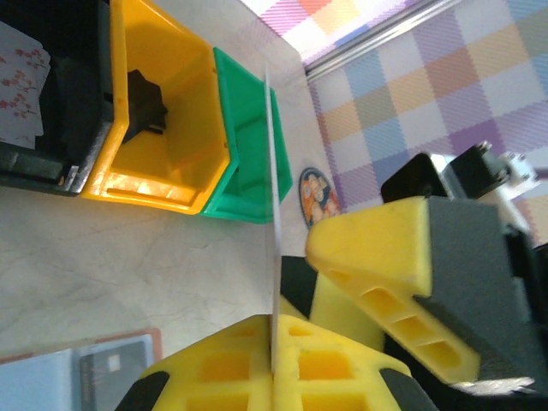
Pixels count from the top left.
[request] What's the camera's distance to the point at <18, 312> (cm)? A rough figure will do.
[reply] around 22 cm
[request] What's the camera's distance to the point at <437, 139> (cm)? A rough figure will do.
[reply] around 74 cm
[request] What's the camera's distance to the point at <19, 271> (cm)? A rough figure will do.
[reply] around 23 cm
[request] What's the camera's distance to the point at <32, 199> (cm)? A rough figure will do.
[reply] around 25 cm
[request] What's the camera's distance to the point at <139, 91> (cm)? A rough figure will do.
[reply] around 35 cm
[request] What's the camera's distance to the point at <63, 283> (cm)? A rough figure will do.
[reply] around 25 cm
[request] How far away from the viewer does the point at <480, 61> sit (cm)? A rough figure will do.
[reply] around 71 cm
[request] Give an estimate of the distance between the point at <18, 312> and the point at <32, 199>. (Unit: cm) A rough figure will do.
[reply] around 8 cm
